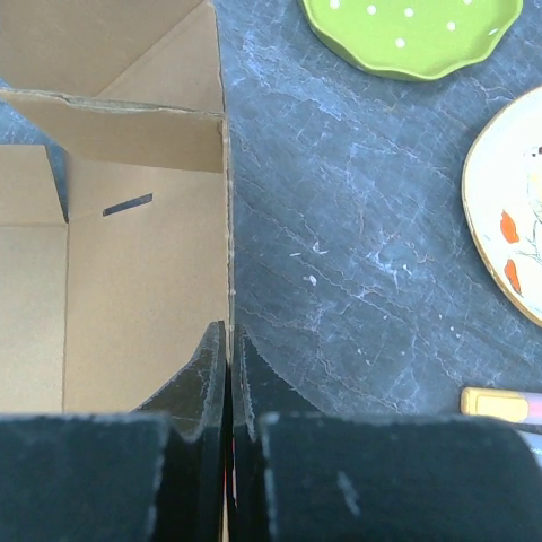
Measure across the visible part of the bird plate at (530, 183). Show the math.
Real span ≈ 17.3 cm
Edges: (530, 92), (530, 317)
Span in the image = 317 − 92 = 225 px
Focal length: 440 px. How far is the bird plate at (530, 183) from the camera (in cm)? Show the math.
Distance from the camera = focal length × real span / span in the image = 440 × 17.3 / 225 = 33.8 cm
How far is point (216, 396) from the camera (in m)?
0.09
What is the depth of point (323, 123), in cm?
34.4
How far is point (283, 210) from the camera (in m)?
0.34
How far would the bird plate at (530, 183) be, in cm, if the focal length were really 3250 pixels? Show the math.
Distance from the camera = focal length × real span / span in the image = 3250 × 17.3 / 225 = 249.9 cm
